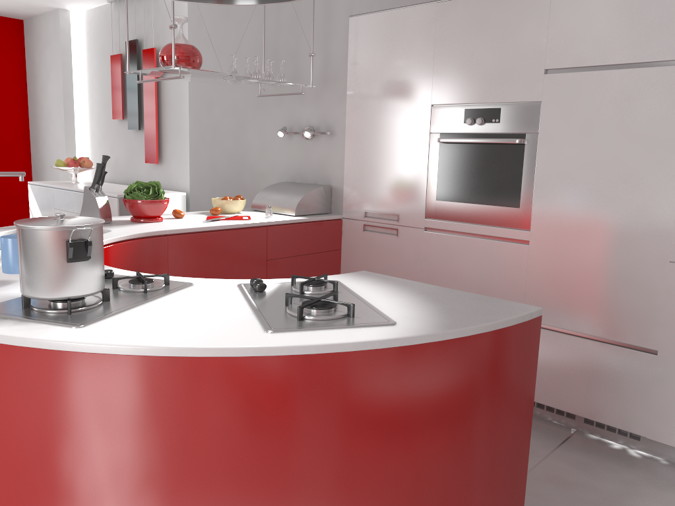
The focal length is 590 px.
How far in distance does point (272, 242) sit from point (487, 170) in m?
1.18

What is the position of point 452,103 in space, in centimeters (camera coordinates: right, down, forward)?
(58, -76, 298)

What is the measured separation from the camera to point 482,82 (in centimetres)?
286

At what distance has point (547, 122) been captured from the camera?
2.66 metres

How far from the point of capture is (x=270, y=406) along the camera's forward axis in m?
1.17

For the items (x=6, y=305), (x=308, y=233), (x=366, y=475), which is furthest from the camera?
(x=308, y=233)

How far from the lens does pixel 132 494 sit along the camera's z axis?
3.87ft

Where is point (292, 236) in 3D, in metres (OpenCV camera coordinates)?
(-0.25, -0.09, 3.29)

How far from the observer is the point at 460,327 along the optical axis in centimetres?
131

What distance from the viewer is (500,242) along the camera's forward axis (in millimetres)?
2878

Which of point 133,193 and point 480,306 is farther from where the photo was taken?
point 133,193

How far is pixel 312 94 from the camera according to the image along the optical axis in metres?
3.64

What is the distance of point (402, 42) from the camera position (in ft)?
10.3

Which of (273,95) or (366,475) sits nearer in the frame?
(366,475)

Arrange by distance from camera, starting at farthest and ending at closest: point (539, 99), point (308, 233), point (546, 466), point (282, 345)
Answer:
point (308, 233) > point (539, 99) > point (546, 466) > point (282, 345)

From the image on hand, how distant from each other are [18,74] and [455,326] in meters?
6.87

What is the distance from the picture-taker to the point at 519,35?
8.88ft

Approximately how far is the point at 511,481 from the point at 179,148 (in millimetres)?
4268

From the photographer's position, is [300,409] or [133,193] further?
[133,193]

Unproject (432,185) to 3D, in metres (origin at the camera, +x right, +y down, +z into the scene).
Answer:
(0.51, -0.36, 3.11)

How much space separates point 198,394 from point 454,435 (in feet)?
1.96

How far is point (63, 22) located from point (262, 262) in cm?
440

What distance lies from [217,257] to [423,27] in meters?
1.60
